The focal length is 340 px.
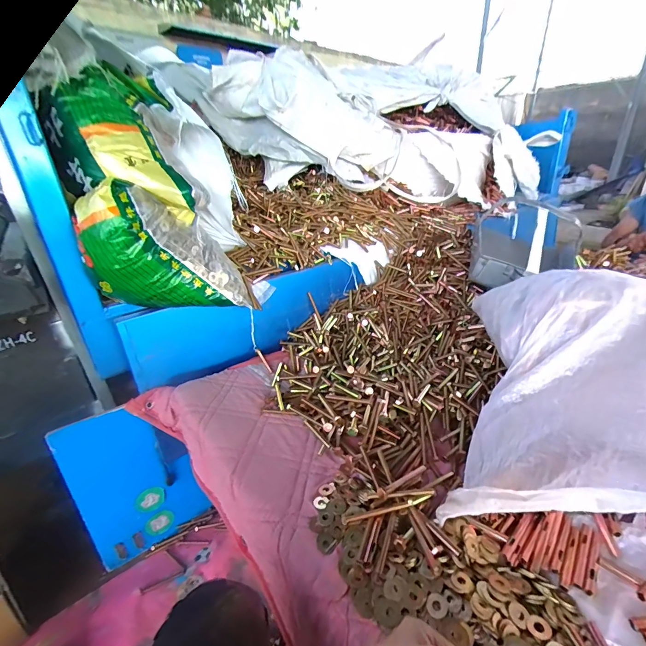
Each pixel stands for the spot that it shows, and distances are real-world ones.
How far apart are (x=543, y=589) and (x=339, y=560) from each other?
257 mm

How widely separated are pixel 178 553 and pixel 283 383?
0.629 metres

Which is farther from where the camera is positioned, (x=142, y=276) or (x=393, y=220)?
(x=393, y=220)

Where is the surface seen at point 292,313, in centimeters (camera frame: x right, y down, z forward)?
(-8.8, -2.7, 100.4)

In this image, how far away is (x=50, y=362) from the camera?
0.966 m

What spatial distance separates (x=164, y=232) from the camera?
72.9 cm

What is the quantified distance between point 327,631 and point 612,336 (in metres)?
0.620

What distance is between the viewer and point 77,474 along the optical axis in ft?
2.847

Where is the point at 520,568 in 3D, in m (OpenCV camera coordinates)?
(0.262, 0.326, 0.458)

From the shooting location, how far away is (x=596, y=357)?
0.578 m

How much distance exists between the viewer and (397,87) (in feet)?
5.973

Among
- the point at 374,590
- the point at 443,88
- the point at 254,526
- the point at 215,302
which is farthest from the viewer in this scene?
the point at 443,88

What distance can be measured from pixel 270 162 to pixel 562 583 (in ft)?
4.744

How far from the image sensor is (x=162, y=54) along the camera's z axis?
1.439 metres

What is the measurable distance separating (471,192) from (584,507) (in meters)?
1.448

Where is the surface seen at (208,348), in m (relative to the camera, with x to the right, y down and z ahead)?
(-0.295, 0.066, 0.889)

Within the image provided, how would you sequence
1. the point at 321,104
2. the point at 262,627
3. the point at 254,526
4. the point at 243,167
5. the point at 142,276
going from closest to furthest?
the point at 262,627 < the point at 254,526 < the point at 142,276 < the point at 321,104 < the point at 243,167

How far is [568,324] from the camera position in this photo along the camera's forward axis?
1.988 feet

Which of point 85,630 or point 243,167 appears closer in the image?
point 85,630

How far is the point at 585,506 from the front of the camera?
1.281 feet

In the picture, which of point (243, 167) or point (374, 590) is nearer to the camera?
point (374, 590)

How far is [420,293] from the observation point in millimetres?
1082

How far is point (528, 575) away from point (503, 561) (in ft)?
0.100
